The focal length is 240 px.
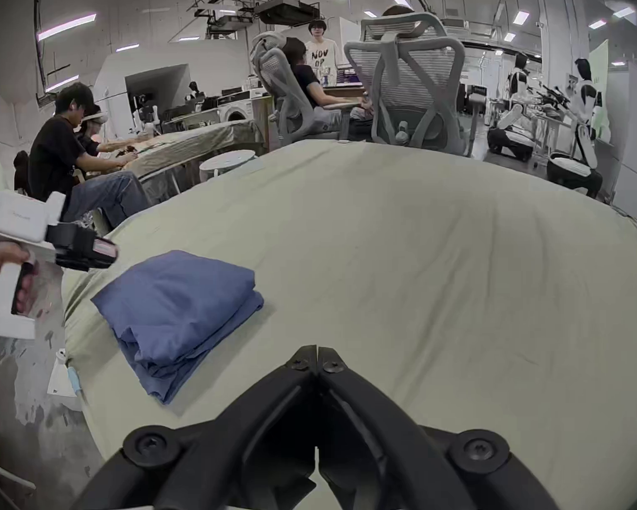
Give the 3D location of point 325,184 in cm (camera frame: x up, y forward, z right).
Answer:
(18.0, 58.8, 1.9)

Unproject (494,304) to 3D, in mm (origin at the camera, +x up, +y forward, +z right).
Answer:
(-66, 249, 228)

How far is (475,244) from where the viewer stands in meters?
0.346

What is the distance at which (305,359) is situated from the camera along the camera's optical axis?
0.319 ft

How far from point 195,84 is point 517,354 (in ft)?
20.947

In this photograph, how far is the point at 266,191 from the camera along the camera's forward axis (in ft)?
1.943

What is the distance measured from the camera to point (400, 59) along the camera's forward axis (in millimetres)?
646

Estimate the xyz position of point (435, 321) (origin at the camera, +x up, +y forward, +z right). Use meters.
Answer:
(-0.078, 0.246, 0.134)

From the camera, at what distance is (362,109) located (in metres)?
1.285

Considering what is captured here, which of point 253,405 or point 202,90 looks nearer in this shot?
point 253,405

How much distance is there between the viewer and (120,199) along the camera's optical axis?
93.3 cm

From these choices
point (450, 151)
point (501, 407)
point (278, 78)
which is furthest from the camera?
point (278, 78)

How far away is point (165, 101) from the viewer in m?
4.886

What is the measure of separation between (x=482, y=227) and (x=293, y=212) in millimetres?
379

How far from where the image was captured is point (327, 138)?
1.332 meters

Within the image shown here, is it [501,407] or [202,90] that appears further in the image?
[202,90]

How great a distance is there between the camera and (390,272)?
31.8 centimetres

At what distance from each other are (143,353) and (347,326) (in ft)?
0.712

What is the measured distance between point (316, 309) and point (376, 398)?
0.697ft

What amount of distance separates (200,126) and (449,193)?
9.993 ft

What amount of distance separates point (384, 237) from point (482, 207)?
0.900 feet

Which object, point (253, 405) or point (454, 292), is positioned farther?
point (454, 292)

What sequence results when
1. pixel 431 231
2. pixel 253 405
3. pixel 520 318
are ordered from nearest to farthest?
pixel 253 405, pixel 520 318, pixel 431 231
